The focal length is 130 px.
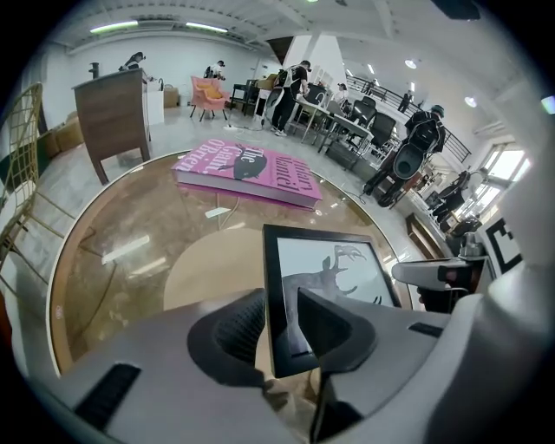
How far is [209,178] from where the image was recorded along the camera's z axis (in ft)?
0.55

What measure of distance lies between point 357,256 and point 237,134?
216.3 centimetres

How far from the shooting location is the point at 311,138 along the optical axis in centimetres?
276.9

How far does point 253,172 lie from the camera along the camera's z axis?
200 millimetres

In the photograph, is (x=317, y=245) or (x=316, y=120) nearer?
(x=317, y=245)

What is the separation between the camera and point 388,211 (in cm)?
164.2

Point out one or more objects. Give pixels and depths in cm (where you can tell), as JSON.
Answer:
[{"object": "pink book", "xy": [247, 169], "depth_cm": 20.0}, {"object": "round glass worktop", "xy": [131, 252]}]

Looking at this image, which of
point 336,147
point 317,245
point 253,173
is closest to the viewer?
point 317,245

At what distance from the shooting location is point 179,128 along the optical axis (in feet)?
4.69

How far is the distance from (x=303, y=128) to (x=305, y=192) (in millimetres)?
3106

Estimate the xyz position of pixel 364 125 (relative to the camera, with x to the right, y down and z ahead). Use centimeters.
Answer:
(151.3, -170.7, 170.6)

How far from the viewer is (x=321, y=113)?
205.3cm

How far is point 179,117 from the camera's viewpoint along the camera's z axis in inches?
72.48

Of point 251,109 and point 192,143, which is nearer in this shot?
point 192,143

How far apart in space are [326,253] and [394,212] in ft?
7.99

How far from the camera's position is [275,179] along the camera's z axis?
0.21 m

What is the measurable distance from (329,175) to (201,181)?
69.34 inches

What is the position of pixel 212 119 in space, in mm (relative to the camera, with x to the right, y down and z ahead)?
(-1308, -2093, 2055)
